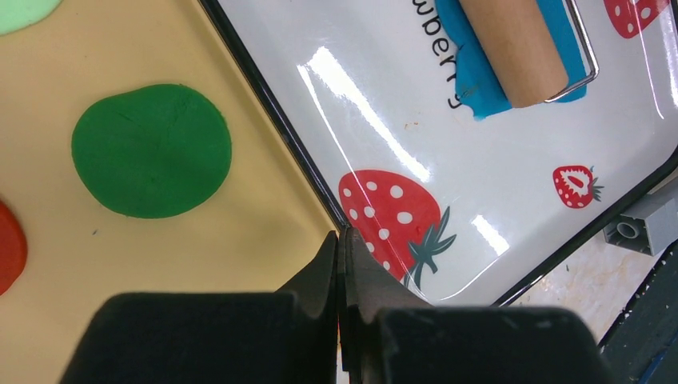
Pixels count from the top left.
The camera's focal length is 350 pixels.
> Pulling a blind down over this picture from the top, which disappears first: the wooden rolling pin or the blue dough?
The wooden rolling pin
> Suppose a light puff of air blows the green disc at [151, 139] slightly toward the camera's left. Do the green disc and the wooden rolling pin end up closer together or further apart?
Further apart
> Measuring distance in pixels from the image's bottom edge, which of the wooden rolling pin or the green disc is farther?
The wooden rolling pin
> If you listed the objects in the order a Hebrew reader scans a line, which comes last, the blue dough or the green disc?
The green disc
